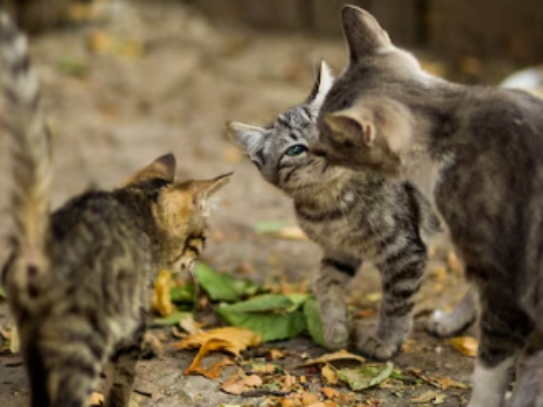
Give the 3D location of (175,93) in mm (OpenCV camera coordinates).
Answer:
(-601, -695, 7923)

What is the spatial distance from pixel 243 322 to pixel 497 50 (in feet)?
11.8

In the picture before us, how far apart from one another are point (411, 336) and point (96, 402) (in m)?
1.41

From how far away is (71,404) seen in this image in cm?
376

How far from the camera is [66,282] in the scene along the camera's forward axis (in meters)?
3.87

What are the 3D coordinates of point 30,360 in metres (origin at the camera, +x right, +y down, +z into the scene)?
(-0.72, 0.47, 3.82)

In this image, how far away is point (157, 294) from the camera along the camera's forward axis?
5.40 metres

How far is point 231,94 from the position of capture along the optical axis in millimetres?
7854

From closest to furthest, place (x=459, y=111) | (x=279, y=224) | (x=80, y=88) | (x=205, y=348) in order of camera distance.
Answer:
1. (x=459, y=111)
2. (x=205, y=348)
3. (x=279, y=224)
4. (x=80, y=88)

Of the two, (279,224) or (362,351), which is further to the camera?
(279,224)

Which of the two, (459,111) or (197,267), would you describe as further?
(197,267)

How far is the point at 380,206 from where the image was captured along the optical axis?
496 centimetres

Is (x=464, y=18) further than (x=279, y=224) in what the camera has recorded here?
Yes

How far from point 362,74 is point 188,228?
33.9 inches

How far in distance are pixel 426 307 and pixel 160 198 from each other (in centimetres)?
154

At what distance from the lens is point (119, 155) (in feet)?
23.1

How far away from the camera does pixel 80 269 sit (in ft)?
12.9

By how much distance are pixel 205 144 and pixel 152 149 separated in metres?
0.32

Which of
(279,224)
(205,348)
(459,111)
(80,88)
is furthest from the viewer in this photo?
(80,88)

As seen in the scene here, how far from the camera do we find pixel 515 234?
13.3 feet

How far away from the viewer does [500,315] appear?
4.11 m

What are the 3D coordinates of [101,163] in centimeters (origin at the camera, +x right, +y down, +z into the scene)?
(-93, -22, 692)

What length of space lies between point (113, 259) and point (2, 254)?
1.99 m
